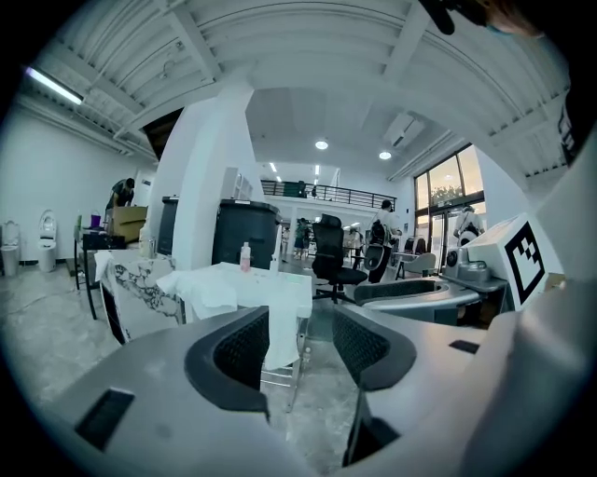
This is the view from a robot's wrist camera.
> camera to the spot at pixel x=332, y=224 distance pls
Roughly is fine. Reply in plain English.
Roughly 189 centimeters from the viewpoint.
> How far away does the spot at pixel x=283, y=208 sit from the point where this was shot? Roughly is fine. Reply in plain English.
Somewhere near 637 centimeters.
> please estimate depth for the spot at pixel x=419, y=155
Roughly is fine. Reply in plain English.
The spot at pixel x=419, y=155 sits about 392 centimeters away.
